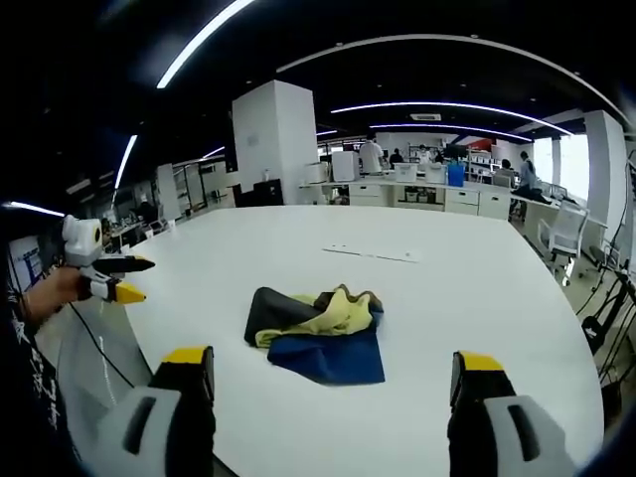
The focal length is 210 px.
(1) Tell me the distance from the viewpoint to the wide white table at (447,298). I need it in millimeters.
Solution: Approx. 368 mm.
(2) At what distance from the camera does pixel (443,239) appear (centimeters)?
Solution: Approx. 63.5 cm.
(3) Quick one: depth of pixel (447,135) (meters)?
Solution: Approx. 4.820 m.
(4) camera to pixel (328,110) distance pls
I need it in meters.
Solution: Approx. 4.365 m.
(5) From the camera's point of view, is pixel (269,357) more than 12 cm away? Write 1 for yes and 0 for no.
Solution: 1
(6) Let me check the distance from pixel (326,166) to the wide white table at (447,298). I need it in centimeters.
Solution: Approx. 261.0 cm.
